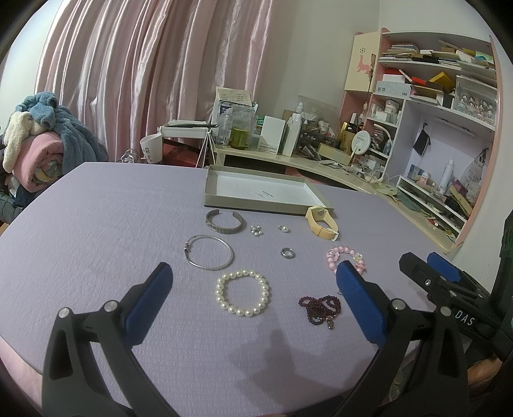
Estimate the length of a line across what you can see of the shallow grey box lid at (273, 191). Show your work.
True size ≈ 30.8 cm
Endpoints: (205, 185), (323, 196)
Size in the image = √((323 - 205)² + (196 - 185)²) = 119 px
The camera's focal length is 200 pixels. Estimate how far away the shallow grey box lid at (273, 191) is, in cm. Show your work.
Depth = focal length · true size / size in the image = 200 · 30.8 / 119 = 51.8 cm
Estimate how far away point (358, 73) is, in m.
1.03
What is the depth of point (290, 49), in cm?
98.2
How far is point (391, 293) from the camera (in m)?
0.26
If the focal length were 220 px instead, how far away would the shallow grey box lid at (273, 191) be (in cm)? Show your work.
Depth = focal length · true size / size in the image = 220 · 30.8 / 119 = 56.9 cm
